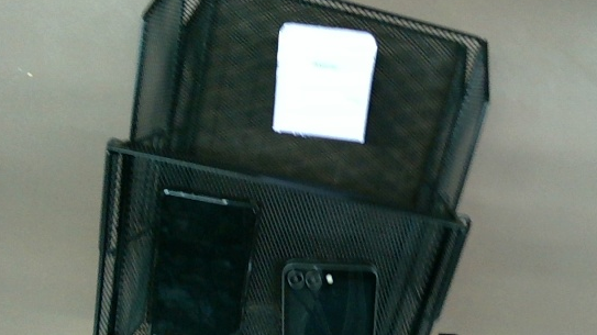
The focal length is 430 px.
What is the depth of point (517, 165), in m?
0.43
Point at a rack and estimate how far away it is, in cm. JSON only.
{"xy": [132, 242], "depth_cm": 34.4}
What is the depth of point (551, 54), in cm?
40.8
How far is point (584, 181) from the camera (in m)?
0.44
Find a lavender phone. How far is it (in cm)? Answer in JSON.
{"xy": [324, 85], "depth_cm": 33.5}
